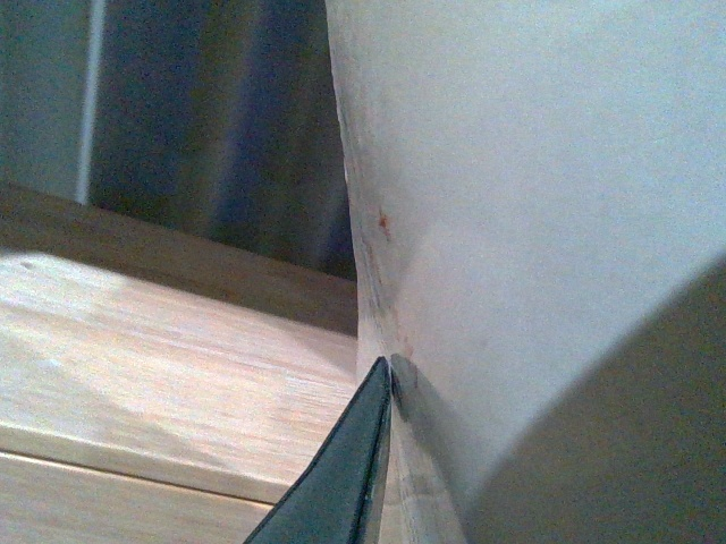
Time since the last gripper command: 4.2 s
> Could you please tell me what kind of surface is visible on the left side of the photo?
Light wooden planks
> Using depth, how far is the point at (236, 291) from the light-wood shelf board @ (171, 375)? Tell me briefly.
Around 149 mm, point to point.
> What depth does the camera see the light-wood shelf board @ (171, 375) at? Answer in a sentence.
It's 305 mm away.
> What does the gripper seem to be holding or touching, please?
The edge of a large, pale object
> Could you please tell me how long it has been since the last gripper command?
It has been 4.2 s since the last gripper command.
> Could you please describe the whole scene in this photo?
This is a grainy close-up in which a large, pale surface with a few reddish marks fills much of the right side. A dark, pointed gripper tip reaches up from the bottom to the edge of that surface. Light wooden planks run across the left, with a dim, bluish area behind them.
